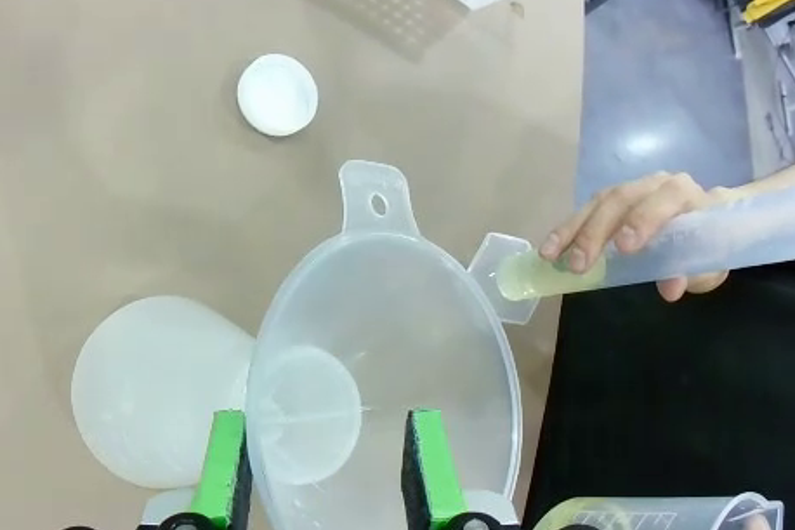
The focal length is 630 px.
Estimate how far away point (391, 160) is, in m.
0.442
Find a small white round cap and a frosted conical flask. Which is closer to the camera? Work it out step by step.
Small white round cap: pixel (276, 94), depth: about 39.3 cm
Frosted conical flask: pixel (155, 393), depth: about 34.3 cm
Depths: 34.3 < 39.3
Closer to the camera: frosted conical flask
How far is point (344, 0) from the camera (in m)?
0.440
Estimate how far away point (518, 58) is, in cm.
53.1
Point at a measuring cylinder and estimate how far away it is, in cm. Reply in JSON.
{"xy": [719, 235], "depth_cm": 29.5}
